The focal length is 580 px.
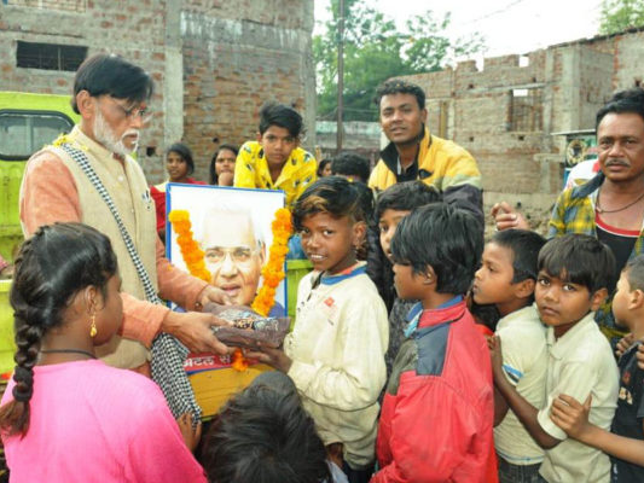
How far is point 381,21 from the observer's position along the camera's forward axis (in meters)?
47.2

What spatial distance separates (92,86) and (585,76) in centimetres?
2107

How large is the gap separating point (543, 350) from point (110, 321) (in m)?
1.89

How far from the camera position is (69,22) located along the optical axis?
30.7ft

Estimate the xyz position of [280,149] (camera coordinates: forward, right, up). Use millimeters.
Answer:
(4632, -331, 745)

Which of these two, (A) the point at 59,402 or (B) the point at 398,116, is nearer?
(A) the point at 59,402

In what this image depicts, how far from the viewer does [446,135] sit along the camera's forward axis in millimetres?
23521

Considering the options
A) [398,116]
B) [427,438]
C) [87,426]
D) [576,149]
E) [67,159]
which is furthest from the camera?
[576,149]

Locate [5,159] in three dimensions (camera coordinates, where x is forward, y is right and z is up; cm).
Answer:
(490, -272, 70)

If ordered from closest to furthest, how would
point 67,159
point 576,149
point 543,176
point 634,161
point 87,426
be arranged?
1. point 87,426
2. point 67,159
3. point 634,161
4. point 576,149
5. point 543,176

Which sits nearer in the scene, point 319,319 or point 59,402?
point 59,402

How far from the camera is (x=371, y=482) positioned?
213cm

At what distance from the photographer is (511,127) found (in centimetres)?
2201

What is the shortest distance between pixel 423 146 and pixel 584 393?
203cm

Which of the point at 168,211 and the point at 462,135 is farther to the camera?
the point at 462,135

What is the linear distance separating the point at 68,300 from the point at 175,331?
730 millimetres

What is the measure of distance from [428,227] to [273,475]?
1.11 m

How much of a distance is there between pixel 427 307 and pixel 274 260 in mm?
1386

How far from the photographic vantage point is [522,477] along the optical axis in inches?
104

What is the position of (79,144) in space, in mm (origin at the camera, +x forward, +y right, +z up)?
(2540, -1079, 432)

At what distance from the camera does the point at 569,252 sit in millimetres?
2567

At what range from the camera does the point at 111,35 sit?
9594 mm

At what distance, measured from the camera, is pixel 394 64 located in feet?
145
